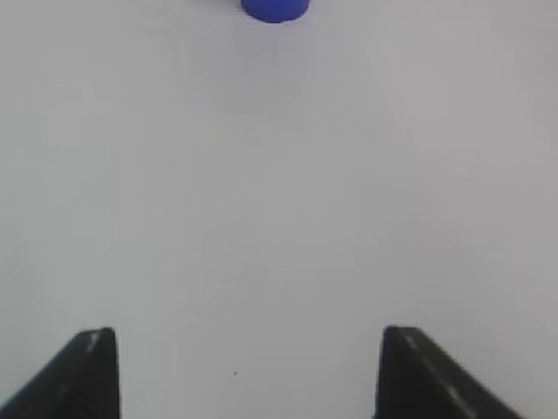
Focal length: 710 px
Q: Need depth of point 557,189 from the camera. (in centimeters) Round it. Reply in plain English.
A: Maybe 44 centimetres.
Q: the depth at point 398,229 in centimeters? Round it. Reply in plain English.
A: It's 42 centimetres away.
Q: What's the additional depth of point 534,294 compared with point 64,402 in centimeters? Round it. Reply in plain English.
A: It's 31 centimetres farther away.
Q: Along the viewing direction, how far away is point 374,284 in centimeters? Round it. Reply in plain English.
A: 40 centimetres or so.
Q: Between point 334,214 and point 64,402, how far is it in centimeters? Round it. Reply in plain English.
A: It's about 33 centimetres.
